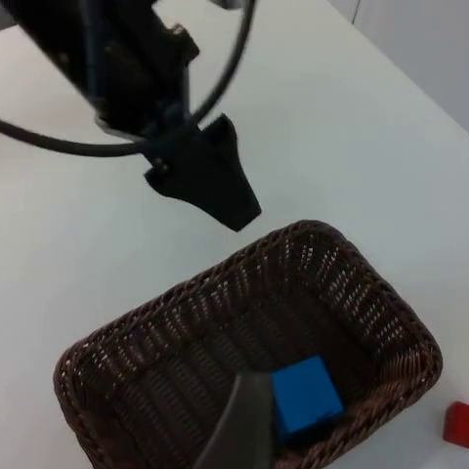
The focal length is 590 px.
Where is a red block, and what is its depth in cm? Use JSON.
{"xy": [466, 420], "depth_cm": 53.0}
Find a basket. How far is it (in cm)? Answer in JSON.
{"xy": [143, 386], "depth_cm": 54.0}
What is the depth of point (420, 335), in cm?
52.3
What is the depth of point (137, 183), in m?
0.663
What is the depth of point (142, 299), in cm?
59.2
